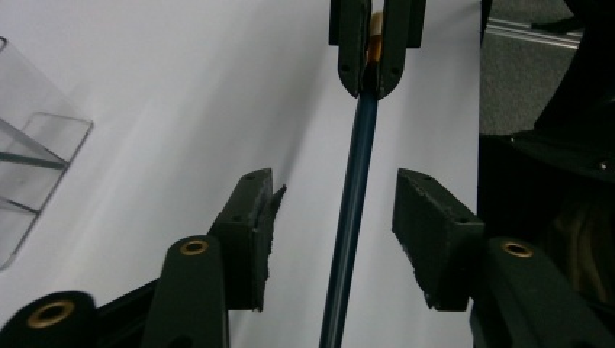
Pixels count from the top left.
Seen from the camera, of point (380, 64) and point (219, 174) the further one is point (219, 174).
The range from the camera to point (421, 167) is 24.6 cm.
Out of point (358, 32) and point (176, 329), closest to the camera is point (176, 329).
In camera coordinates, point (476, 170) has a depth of 24.4 cm.
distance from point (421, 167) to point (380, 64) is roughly 14.3 cm
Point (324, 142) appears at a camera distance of 25.5 cm.
